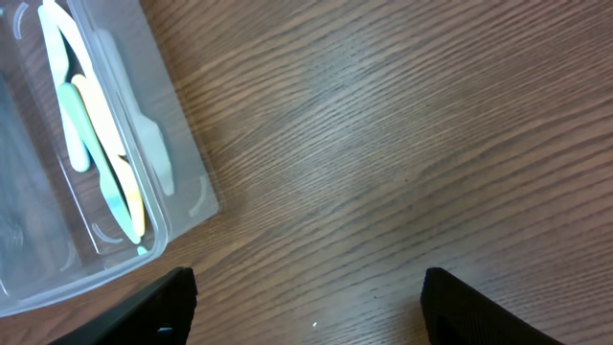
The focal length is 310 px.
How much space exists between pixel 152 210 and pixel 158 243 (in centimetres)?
2.3

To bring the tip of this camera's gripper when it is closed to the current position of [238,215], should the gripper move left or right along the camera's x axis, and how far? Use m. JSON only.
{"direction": "left", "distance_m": 0.062}

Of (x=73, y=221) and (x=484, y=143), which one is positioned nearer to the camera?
(x=484, y=143)

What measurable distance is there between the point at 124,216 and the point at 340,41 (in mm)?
269

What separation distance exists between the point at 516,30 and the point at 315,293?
26.7cm

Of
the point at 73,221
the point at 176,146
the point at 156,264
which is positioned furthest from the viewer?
the point at 73,221

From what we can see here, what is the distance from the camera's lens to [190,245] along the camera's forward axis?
1.018 feet

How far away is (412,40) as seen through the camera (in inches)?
9.63

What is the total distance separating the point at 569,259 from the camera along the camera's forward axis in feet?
0.764

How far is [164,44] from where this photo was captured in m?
0.296

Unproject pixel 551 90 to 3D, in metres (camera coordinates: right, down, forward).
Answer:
(0.182, -0.059, 0.226)

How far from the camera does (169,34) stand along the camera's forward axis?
0.964 feet

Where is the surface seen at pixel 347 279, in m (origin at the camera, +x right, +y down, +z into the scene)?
(0.039, 0.096, 0.275)

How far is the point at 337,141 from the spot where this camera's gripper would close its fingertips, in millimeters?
184

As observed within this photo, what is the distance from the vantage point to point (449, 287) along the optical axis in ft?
0.255

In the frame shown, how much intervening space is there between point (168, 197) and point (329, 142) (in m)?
0.167

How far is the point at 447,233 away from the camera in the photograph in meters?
0.252

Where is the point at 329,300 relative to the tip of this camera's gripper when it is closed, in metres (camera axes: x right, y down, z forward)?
(0.023, 0.082, 0.186)

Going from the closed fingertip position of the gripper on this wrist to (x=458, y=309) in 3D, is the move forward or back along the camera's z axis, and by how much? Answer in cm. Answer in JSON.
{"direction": "back", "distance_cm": 2.2}

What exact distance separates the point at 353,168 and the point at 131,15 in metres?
0.261

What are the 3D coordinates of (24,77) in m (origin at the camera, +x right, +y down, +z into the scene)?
(-0.307, -0.103, 0.338)

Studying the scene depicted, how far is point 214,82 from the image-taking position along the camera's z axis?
0.288 metres

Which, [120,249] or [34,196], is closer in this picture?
[120,249]

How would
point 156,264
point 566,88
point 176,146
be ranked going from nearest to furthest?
point 566,88, point 176,146, point 156,264

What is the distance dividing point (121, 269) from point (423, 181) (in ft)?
0.773

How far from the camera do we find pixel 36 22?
1.071 feet

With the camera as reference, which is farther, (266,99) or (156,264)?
(156,264)
